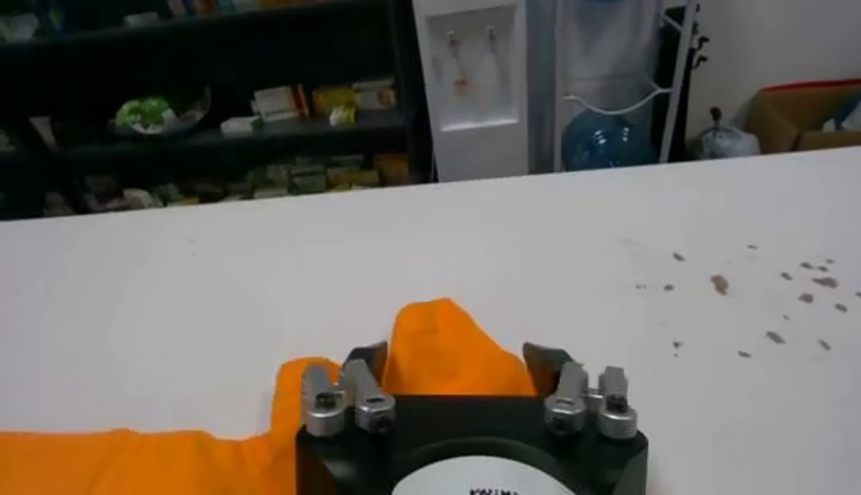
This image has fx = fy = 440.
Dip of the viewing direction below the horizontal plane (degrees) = 37 deg
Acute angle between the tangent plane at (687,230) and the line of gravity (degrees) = 90 deg
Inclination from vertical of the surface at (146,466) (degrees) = 88 deg
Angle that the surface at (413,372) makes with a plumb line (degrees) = 65 deg
